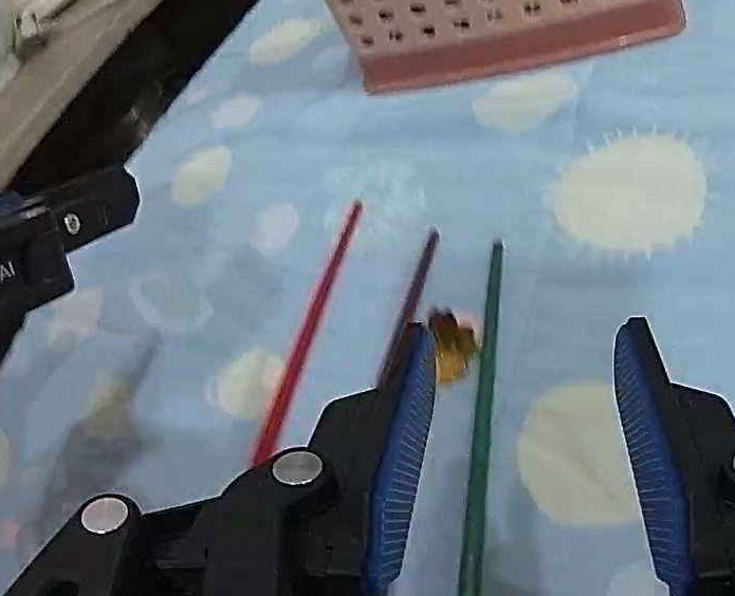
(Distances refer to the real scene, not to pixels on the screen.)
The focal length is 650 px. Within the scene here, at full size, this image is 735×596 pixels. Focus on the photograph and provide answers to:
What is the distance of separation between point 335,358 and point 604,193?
12.8 cm

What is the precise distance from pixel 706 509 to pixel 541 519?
130mm

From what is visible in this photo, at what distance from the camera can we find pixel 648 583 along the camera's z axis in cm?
16.5

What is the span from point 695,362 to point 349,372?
0.130 meters

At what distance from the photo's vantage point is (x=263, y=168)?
36.9 centimetres

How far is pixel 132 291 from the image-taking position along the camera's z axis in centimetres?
35.8

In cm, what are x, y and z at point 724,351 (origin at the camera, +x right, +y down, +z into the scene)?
(11.4, 2.1, 19.0)

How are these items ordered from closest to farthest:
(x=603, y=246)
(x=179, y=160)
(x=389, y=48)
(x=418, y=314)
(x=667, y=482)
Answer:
(x=667, y=482) < (x=603, y=246) < (x=418, y=314) < (x=389, y=48) < (x=179, y=160)

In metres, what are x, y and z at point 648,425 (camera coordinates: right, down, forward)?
(0.040, 0.020, 0.090)

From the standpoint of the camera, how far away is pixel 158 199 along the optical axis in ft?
1.323

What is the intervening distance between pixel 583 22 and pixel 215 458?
0.267 metres

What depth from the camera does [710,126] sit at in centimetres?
24.0

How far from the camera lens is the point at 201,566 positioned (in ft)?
0.252

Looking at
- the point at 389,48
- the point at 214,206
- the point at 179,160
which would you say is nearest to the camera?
the point at 389,48

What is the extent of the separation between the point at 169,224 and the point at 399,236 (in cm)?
16.2

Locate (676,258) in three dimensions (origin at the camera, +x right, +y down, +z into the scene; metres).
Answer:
(0.111, -0.012, 0.218)

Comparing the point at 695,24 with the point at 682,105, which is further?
the point at 695,24

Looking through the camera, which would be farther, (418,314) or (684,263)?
(418,314)

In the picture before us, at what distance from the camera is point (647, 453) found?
91mm

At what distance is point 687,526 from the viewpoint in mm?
68

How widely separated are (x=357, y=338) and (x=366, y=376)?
19 millimetres

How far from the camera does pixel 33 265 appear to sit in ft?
0.487

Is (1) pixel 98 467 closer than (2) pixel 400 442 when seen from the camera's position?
No
